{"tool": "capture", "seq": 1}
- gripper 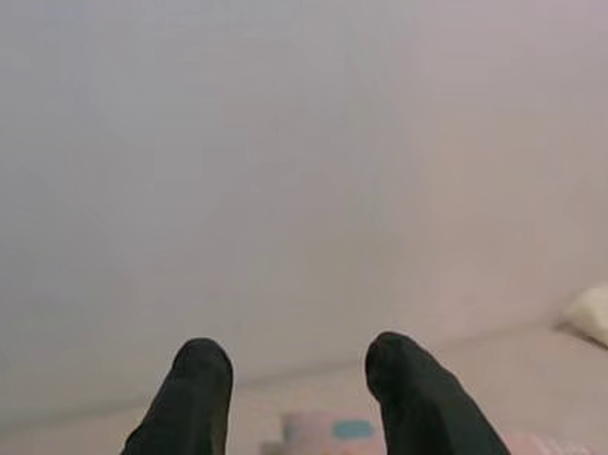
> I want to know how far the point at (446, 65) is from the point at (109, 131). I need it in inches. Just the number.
21.1
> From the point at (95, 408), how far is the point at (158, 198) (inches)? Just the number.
13.6
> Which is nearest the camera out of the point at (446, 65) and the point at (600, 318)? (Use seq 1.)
point at (446, 65)
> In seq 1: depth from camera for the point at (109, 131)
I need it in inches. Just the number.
33.0
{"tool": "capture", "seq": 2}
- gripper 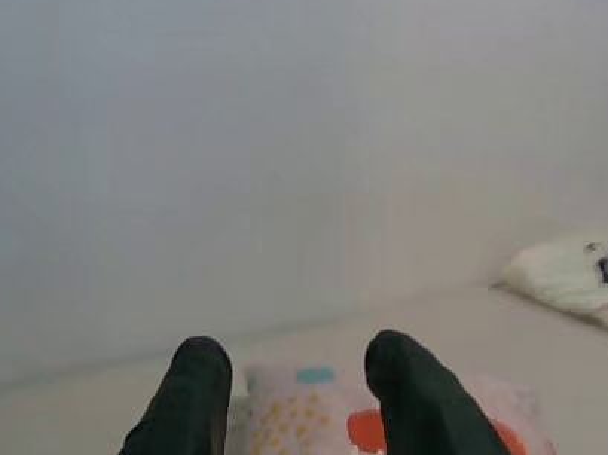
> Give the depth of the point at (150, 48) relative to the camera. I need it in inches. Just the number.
34.1
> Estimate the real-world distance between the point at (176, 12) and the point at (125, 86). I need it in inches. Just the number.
4.9
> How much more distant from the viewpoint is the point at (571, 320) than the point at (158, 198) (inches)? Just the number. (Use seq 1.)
14.6
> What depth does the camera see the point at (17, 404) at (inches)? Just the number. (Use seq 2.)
33.9
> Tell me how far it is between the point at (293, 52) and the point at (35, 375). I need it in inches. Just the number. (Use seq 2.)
25.0
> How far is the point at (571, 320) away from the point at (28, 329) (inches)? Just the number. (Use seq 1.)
39.6
